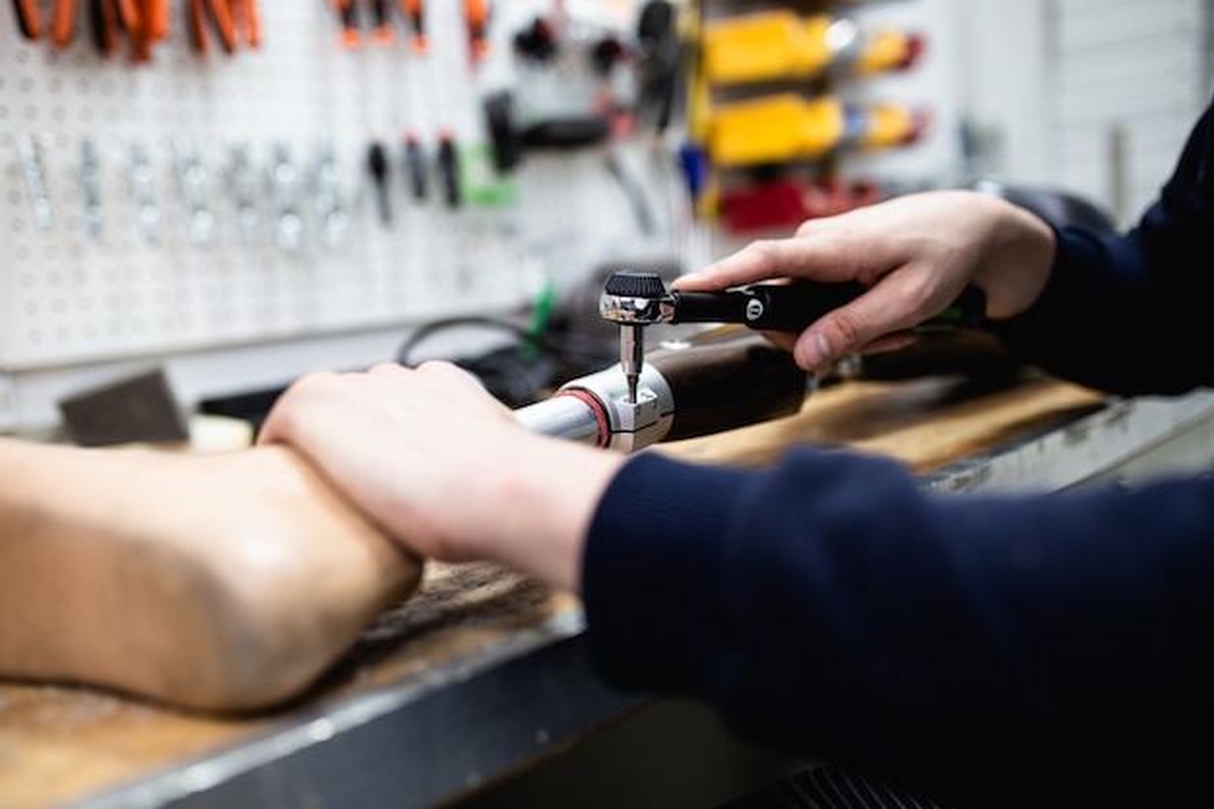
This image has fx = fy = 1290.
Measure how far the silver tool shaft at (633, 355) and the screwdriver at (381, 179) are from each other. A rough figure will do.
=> Around 72 cm, point to point.
